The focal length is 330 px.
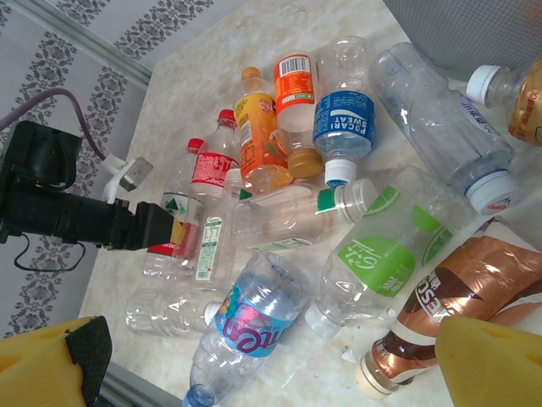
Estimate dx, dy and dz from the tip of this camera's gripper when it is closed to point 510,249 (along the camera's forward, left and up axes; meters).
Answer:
(0.102, -0.141, 0.010)

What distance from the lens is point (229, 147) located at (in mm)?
496

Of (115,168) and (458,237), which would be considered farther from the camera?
(115,168)

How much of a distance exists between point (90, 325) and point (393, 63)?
32.7 centimetres

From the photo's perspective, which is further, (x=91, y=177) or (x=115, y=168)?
(x=91, y=177)

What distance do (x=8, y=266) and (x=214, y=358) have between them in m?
0.594

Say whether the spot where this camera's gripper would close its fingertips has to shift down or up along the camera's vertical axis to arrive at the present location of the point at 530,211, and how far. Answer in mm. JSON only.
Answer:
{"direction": "up", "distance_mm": 32}

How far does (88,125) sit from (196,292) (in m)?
0.623

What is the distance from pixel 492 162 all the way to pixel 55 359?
27.2 cm

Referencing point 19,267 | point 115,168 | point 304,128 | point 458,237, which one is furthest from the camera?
point 19,267

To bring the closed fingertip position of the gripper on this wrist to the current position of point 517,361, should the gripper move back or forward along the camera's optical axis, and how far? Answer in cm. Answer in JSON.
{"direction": "back", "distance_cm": 2.8}

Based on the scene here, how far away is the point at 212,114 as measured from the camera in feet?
1.993

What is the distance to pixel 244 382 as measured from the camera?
1.158ft

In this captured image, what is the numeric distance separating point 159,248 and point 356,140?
0.296 m

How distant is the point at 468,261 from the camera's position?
8.34 inches

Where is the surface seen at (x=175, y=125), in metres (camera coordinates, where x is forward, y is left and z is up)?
(0.691, 0.198, 0.169)

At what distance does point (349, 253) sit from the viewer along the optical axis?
0.889ft

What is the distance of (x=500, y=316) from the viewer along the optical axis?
0.660ft

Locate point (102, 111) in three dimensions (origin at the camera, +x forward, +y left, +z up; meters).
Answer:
(0.845, 0.432, 0.244)

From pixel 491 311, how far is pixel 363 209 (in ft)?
0.407

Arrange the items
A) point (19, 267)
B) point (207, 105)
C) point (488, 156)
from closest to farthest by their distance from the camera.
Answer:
point (488, 156)
point (207, 105)
point (19, 267)

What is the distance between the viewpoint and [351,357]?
30.1 cm

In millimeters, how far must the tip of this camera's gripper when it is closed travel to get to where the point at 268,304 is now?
220

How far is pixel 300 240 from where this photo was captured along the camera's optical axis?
347 mm

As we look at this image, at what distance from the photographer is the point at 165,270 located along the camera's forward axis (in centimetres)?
46.4

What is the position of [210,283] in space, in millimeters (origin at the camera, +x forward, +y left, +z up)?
(375, 68, -86)

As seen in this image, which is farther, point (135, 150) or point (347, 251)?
point (135, 150)
